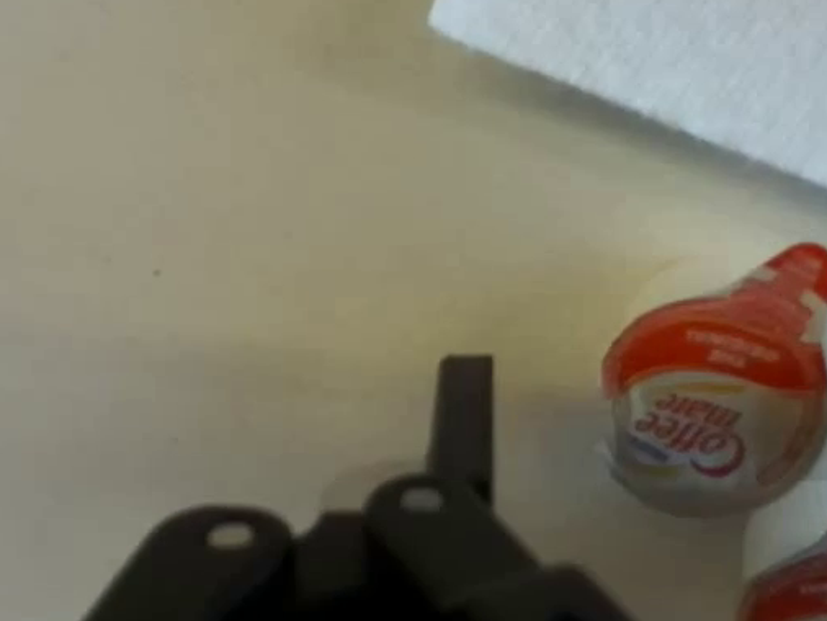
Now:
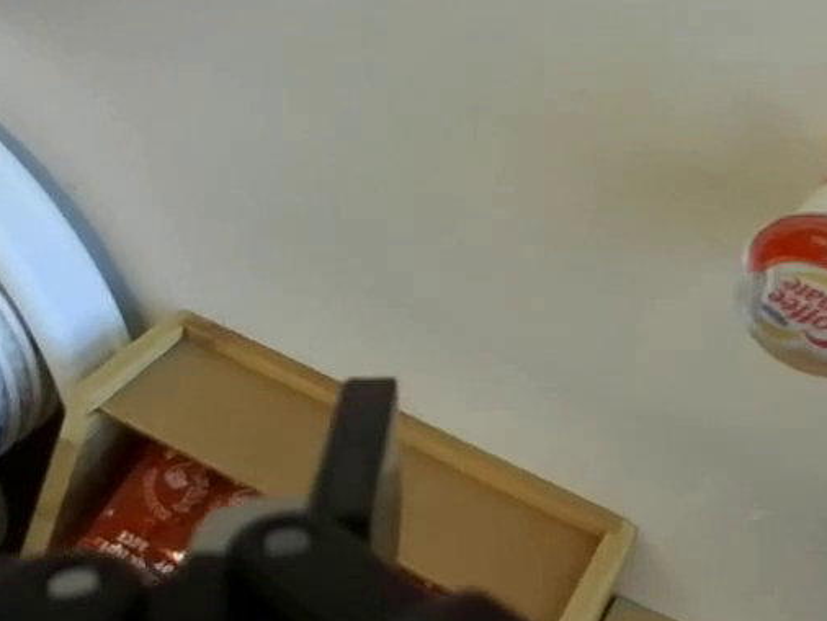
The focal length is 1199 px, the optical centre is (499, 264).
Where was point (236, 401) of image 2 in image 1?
out of view
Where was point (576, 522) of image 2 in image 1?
out of view
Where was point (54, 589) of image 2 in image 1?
on the gripper
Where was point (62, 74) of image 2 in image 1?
out of view
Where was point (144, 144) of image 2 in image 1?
out of view
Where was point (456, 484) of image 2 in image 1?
out of view
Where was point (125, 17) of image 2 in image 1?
out of view
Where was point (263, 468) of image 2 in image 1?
out of view
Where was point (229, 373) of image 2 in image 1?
out of view
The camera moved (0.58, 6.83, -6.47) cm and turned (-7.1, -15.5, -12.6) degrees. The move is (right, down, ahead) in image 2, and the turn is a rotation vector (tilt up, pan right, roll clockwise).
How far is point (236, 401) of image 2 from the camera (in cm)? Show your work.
Same point in image 1: out of view, so can't triangulate
Estimated depth: about 37.6 cm
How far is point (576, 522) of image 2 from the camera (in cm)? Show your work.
Same point in image 1: out of view, so can't triangulate
Estimated depth: about 35.8 cm
